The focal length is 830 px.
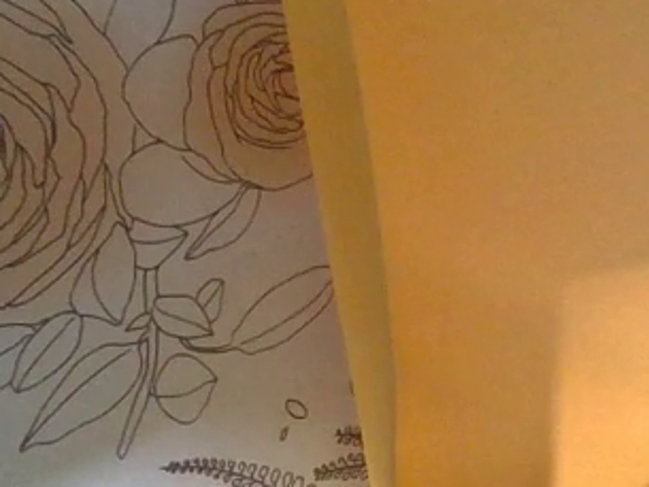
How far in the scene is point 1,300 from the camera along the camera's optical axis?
0.323 ft

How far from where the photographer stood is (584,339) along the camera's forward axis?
12.1 cm

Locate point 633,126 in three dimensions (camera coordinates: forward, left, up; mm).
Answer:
(119, -45, 17)

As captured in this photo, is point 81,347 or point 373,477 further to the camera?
point 373,477

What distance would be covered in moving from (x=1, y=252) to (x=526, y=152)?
70 mm

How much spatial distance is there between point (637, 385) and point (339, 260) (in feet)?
0.163

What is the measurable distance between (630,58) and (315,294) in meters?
0.058

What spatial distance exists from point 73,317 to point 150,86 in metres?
0.030

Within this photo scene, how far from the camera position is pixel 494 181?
116 millimetres

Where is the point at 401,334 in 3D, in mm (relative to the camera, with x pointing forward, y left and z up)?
(117, -11, -13)

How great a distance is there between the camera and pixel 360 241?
116mm

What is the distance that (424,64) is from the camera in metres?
0.114

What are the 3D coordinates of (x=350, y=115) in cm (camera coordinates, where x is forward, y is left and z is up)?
(11.4, -0.4, 1.7)

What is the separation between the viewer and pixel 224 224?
0.375 ft

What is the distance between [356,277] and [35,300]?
0.042 m

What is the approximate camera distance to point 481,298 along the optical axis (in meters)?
0.117

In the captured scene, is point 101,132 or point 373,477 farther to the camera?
point 373,477

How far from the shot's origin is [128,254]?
0.350 feet

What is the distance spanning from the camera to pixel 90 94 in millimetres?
102
